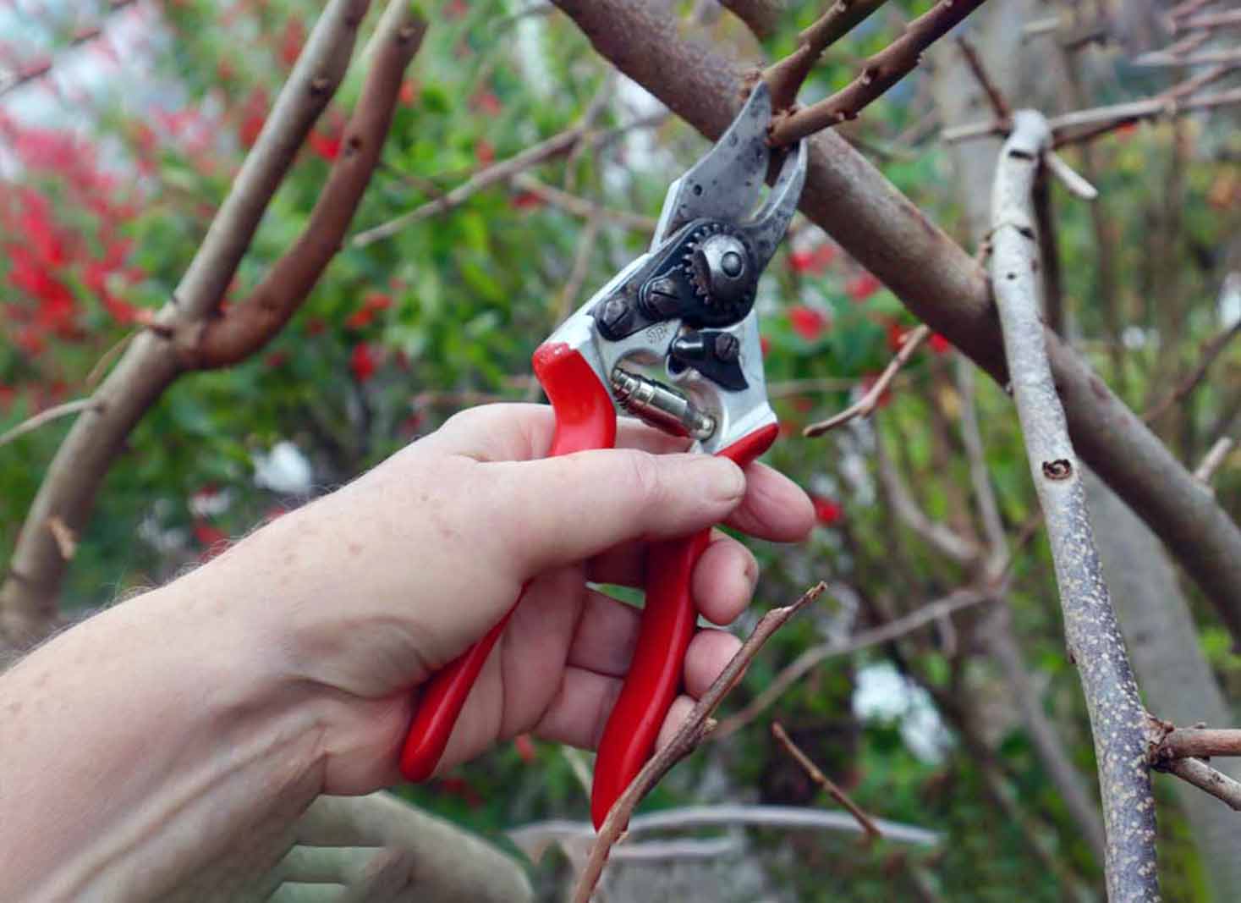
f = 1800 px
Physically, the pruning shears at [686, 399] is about 8 inches in length.
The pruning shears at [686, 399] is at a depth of 20 inches.
